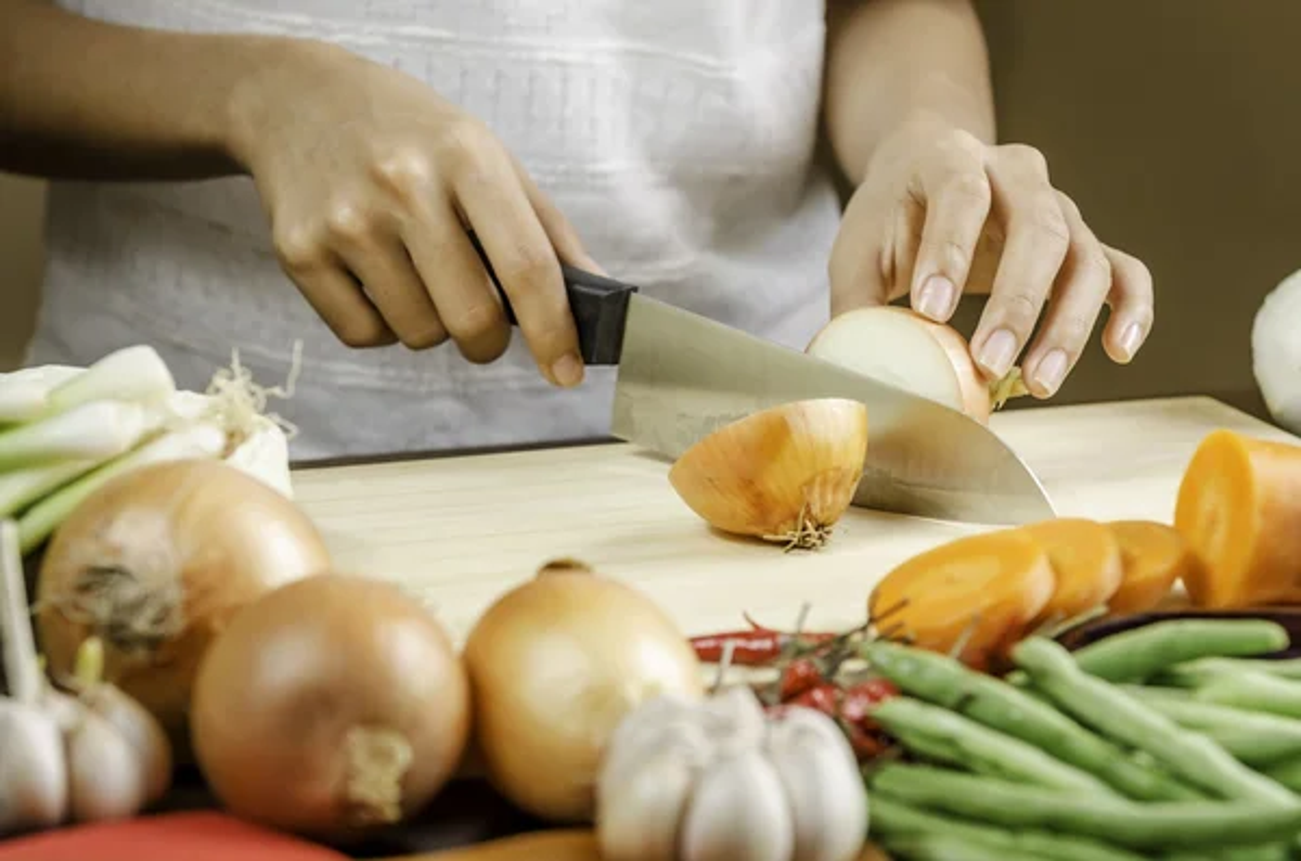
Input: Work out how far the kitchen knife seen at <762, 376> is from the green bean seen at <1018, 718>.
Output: 29.7 cm
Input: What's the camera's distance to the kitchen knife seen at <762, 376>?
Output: 95.7 cm
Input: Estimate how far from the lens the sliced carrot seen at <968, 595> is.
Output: 77.4 cm
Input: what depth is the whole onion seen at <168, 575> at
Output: 69.6 cm
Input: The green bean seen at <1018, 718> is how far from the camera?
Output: 68.5 cm
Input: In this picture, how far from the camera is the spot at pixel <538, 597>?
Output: 69.2 cm
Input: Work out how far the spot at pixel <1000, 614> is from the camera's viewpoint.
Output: 76.9 cm
